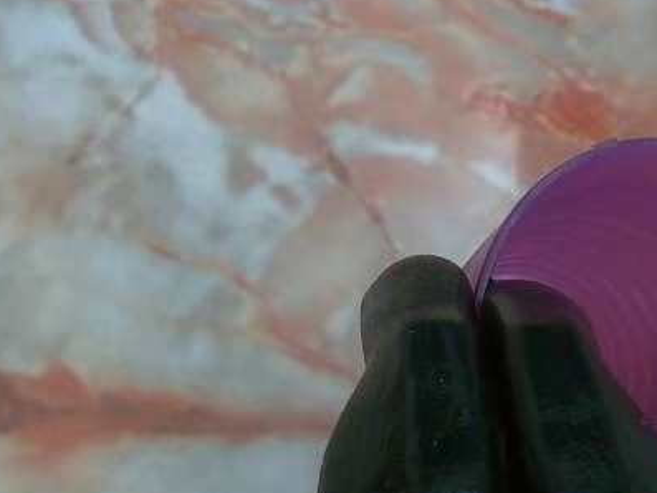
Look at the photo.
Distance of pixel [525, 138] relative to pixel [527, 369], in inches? around 7.0 inches
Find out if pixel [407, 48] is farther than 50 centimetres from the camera nope
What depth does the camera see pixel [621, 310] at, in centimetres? around 14.4 centimetres
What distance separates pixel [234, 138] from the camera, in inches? around 8.8 inches
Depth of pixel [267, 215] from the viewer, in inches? around 8.3 inches
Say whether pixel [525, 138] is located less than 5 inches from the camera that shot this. nope
